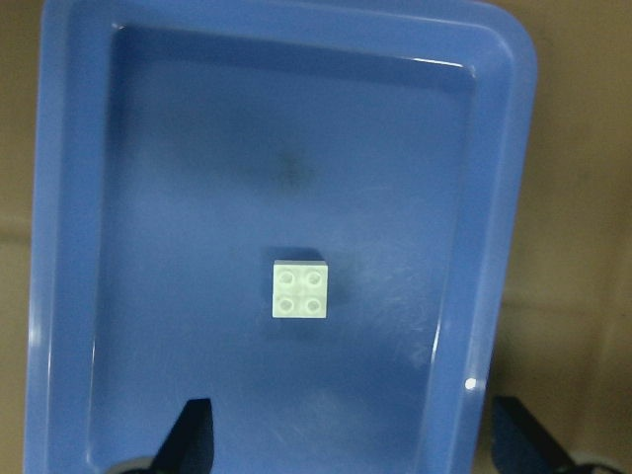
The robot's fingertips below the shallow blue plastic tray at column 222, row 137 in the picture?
Yes.
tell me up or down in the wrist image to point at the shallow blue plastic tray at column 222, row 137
Up.
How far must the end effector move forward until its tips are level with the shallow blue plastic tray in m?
0.158 m.
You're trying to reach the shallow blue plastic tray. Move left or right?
Left.
